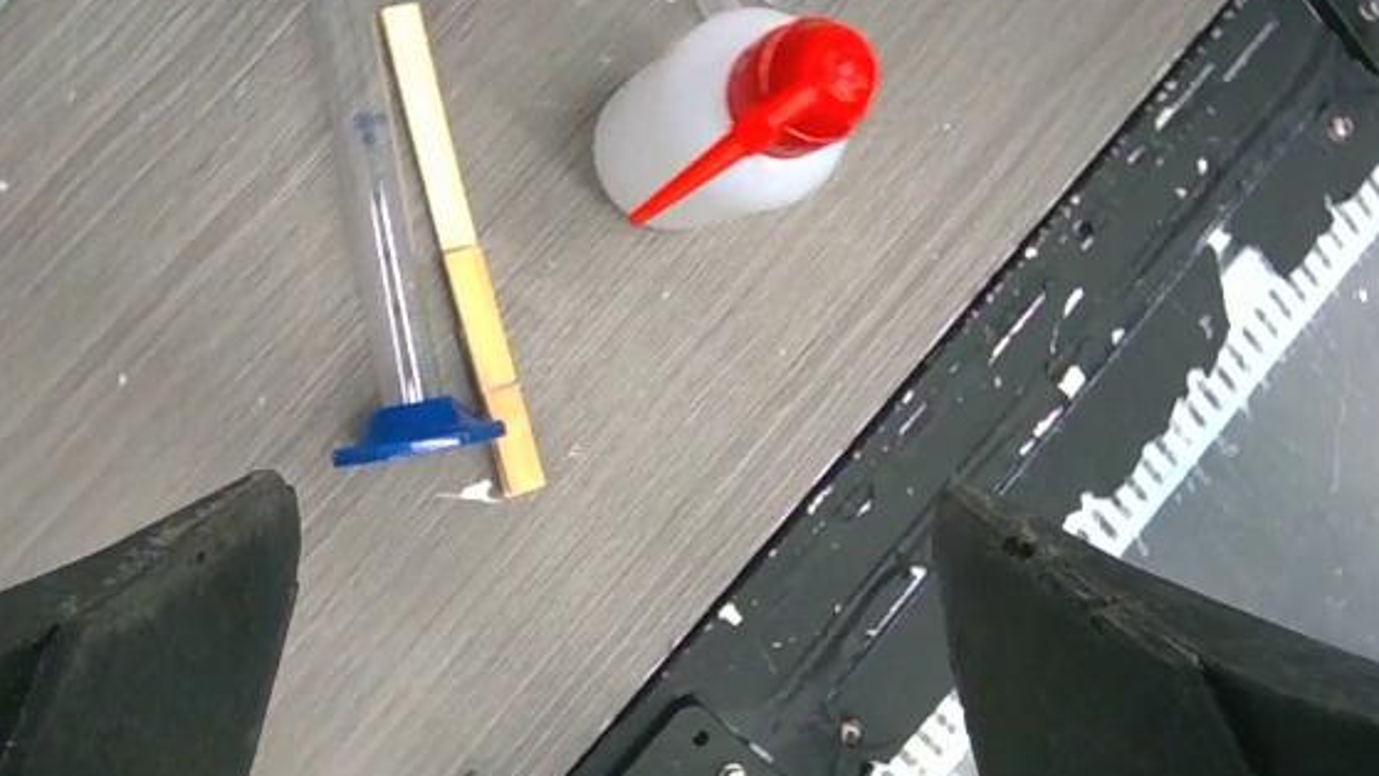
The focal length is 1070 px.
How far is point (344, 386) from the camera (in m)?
0.378
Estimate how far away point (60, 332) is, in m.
0.353
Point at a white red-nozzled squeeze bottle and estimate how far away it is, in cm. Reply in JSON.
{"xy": [727, 122], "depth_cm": 29.0}
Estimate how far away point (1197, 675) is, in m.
0.080
